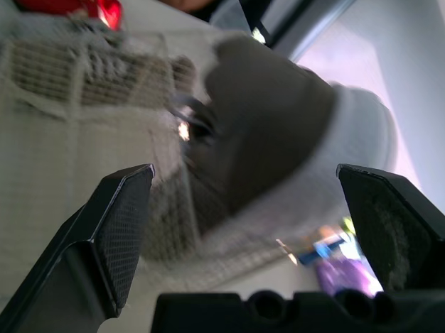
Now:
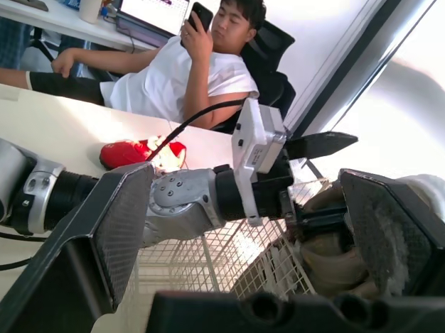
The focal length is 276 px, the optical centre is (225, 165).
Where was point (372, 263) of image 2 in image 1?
on the gripper
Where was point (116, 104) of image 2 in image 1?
out of view
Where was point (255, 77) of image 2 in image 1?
out of view
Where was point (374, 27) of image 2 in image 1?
out of view
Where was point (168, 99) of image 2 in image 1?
out of view
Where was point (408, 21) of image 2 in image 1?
out of view
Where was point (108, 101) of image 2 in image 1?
out of view
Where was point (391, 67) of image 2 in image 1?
out of view
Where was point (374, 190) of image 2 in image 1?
on the gripper
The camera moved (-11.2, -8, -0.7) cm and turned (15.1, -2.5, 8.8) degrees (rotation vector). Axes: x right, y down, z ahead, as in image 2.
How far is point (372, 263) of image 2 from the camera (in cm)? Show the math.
Match in image 1: it moves with the camera, so can't triangulate
Depth by eye ~ 8.0 cm
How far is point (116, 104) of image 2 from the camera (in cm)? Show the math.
Match in image 1: out of view, so can't triangulate
Depth by eye ~ 105.4 cm
